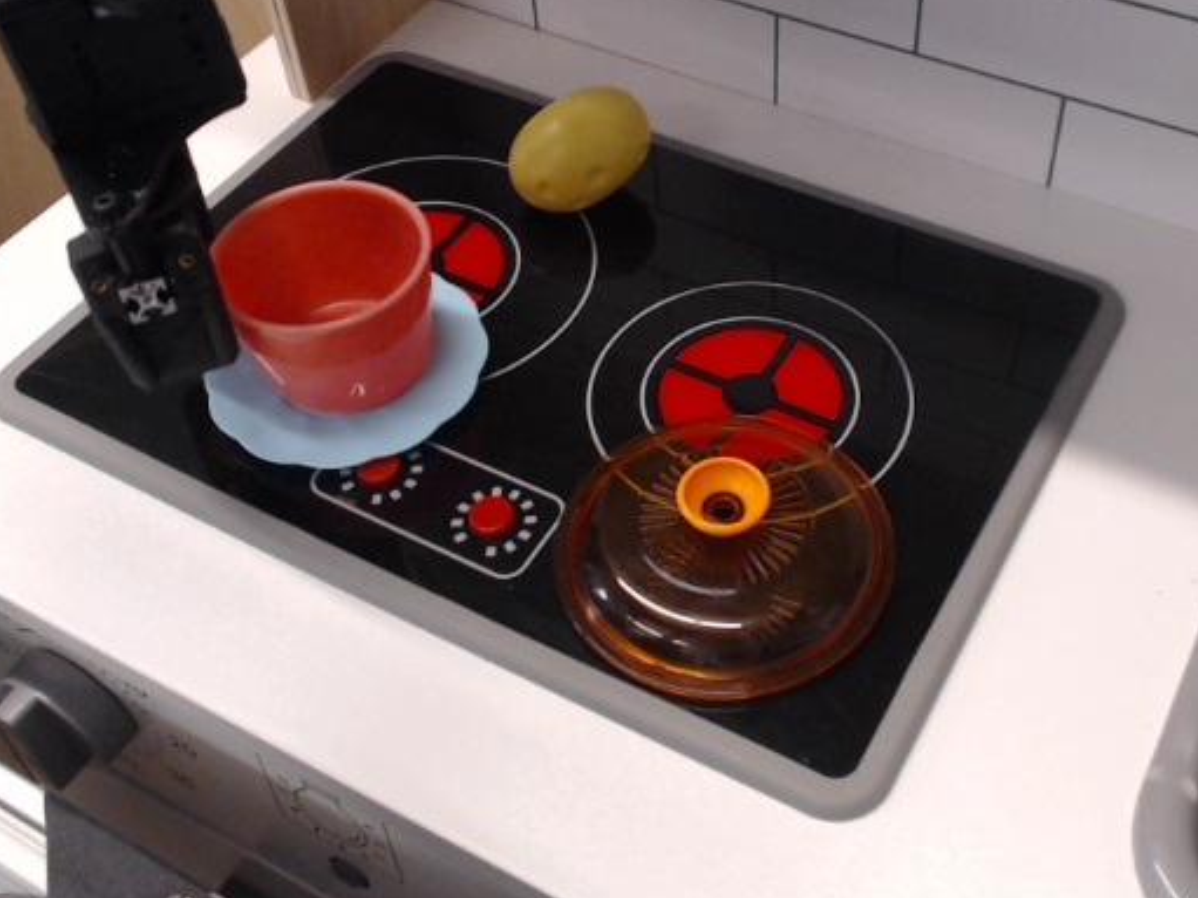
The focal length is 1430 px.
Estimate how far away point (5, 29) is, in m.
0.314
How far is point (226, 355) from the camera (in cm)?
36.5
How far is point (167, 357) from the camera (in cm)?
36.4
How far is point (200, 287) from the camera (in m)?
0.343
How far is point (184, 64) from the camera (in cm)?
33.5
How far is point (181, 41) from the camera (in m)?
0.331
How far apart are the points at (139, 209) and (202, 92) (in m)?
0.039
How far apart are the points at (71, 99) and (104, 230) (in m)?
0.039
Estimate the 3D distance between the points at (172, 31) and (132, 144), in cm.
2.8
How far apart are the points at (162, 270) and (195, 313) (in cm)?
2.7
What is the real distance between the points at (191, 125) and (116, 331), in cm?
5.3
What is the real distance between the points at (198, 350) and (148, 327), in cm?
1.5
